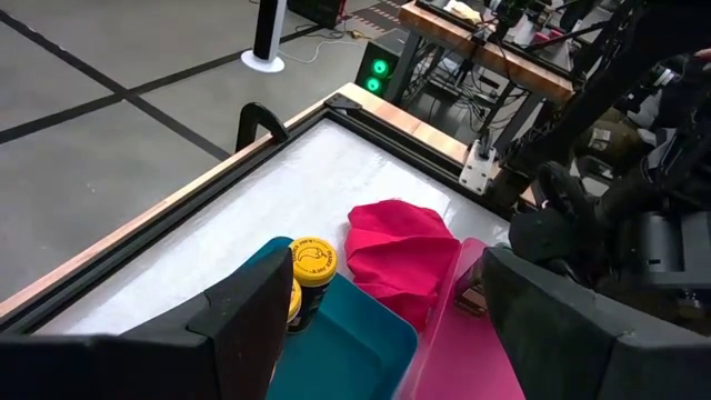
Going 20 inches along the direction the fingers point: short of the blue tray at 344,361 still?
No

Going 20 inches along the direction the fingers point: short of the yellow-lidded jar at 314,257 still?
No

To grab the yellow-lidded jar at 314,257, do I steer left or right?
Left

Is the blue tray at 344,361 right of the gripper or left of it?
Left

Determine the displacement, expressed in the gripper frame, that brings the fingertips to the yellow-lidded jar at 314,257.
2.0 inches left; 4.1 inches down; 7.8 inches forward

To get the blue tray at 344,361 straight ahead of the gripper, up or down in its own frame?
Down

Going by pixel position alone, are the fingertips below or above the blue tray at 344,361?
Above

